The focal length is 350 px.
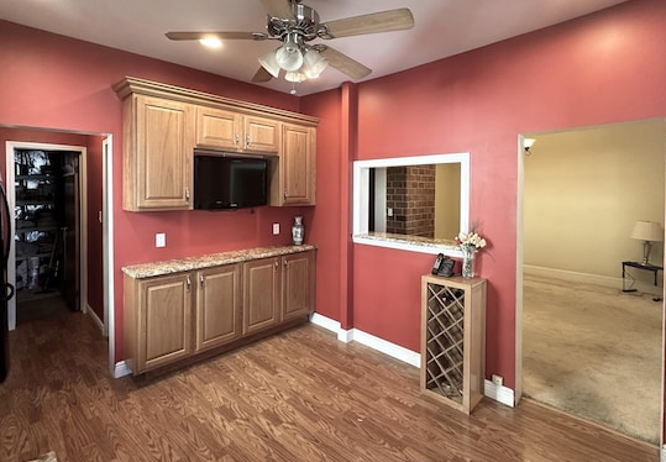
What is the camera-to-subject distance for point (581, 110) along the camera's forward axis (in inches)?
89.3

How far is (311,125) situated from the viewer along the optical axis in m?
4.08

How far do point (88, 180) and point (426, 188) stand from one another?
441 centimetres

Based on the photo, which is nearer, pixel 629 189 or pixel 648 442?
pixel 648 442

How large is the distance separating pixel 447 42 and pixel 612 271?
5.20 m

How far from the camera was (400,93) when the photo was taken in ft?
10.9

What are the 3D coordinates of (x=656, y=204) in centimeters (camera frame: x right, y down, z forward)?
(486, -40, 502)

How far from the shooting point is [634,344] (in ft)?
11.8

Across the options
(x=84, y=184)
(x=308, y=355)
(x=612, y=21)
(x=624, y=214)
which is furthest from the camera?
(x=624, y=214)

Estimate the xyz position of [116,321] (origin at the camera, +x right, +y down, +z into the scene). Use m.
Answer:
(-1.87, 0.79, 3.11)

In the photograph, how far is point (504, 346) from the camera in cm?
268

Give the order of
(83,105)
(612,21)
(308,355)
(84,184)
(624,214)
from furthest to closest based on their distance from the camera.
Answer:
(624,214)
(84,184)
(308,355)
(83,105)
(612,21)

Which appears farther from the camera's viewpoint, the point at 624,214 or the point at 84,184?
the point at 624,214

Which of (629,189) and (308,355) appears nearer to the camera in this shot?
(308,355)

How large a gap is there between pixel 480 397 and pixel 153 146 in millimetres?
3310

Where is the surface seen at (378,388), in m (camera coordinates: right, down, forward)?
(0.38, 1.31, 2.89)

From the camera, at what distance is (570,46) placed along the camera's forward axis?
7.51ft

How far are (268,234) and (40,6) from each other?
2.62 m

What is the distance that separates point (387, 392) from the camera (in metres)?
2.83

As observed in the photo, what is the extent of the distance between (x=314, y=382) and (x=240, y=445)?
2.79 feet

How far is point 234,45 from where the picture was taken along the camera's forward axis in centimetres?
282

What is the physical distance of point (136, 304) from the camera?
2880 millimetres

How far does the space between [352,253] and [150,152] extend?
2.15m
